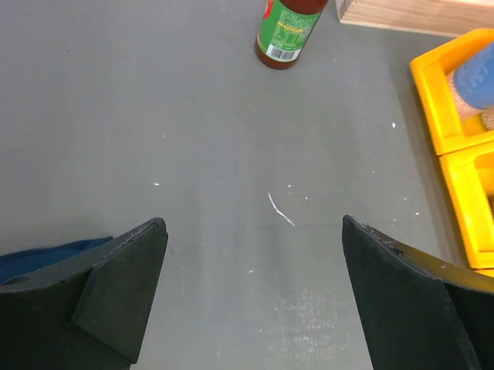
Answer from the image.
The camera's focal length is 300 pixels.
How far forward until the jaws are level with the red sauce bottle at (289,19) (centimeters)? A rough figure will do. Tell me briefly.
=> 21 cm or so.
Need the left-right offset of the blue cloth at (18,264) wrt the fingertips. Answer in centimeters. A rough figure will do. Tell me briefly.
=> 17 cm left, roughly.
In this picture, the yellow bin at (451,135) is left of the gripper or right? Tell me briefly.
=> Right.
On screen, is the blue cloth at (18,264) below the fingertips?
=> Yes.
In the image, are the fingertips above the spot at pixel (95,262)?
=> Yes.
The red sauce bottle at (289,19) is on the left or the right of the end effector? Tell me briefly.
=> Looks like right.
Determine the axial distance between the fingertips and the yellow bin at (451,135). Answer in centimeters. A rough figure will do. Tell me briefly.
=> Looks like 17 cm.
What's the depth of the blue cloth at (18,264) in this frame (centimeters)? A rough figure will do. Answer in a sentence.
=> It's 22 cm away.
